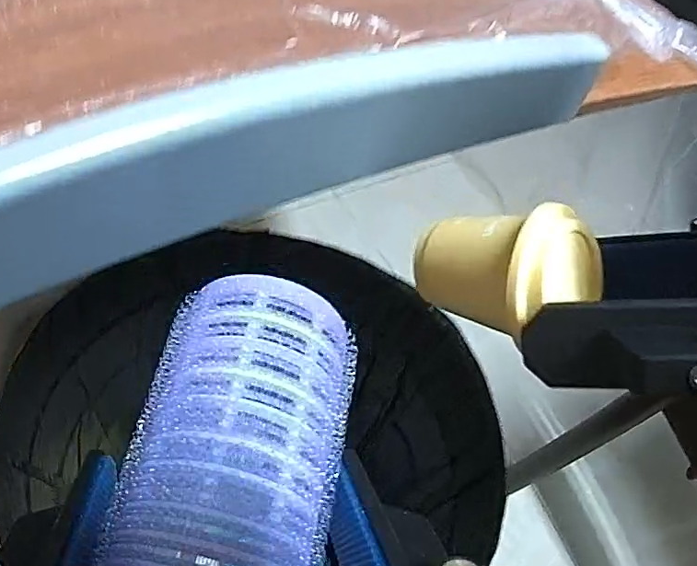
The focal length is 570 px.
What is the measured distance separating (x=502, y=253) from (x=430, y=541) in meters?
0.07

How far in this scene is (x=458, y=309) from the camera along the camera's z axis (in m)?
0.14

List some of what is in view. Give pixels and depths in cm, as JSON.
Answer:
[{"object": "wooden table", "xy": [40, 36], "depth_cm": 14.3}, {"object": "open black-lined trash bin", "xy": [462, 414], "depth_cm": 28.2}, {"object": "purple hair roller", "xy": [237, 441], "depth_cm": 9.5}, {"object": "yellow bottle", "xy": [509, 262], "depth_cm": 12.1}, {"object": "grey bar", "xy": [131, 194], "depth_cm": 11.0}]

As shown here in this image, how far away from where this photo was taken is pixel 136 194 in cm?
11.1

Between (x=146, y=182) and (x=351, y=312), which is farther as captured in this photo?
(x=351, y=312)

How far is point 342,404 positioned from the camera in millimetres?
115

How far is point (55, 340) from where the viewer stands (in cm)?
22.7

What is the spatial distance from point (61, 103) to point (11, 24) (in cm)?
5.2

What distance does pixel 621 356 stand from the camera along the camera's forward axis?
0.330 ft

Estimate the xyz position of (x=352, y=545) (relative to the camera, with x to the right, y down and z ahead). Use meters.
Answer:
(0.002, 0.046, 0.092)

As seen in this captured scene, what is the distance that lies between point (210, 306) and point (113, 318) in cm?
15.4

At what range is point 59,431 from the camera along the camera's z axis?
219 mm

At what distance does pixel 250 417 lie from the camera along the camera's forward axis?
99mm

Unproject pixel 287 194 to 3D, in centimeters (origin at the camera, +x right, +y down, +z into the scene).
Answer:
(-1.5, -2.3, 14.3)

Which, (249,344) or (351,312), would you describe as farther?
(351,312)

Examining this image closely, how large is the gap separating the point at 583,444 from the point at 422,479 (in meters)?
0.56

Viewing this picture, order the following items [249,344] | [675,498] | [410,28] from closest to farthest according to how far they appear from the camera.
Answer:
[249,344]
[410,28]
[675,498]

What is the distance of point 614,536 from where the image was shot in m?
0.96
